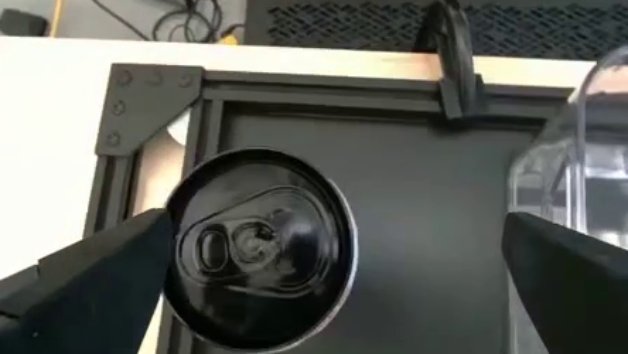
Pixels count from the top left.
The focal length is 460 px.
farther from lens, pixel column 611, row 184 or pixel column 85, row 327	pixel column 611, row 184
more distant: pixel column 580, row 220 or pixel column 115, row 337	pixel column 580, row 220
nearer of pixel column 262, row 21 and pixel column 395, row 341	pixel column 395, row 341
